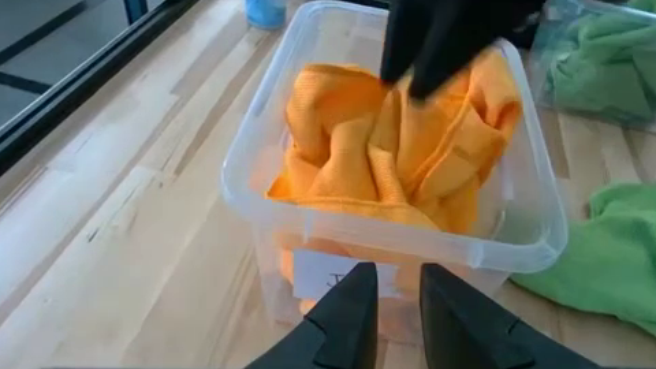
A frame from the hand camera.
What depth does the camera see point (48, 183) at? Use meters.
0.412 meters
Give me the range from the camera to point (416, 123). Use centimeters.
30.7 centimeters
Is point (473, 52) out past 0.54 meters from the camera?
no
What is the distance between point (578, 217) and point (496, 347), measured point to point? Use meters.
0.453 meters
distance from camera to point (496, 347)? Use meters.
0.061 meters
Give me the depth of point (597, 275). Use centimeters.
35.4 centimeters
